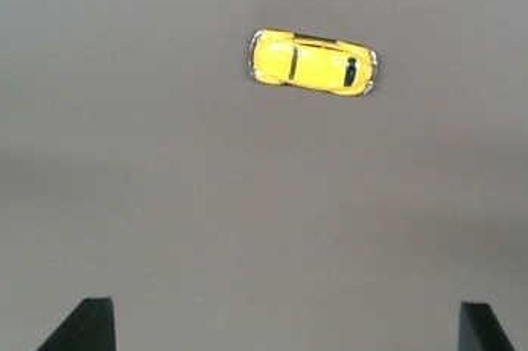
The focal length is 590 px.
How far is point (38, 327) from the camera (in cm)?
58.3
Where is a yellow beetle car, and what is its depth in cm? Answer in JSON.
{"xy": [321, 64], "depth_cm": 50.2}
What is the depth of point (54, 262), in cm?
57.1
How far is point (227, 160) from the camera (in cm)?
55.2
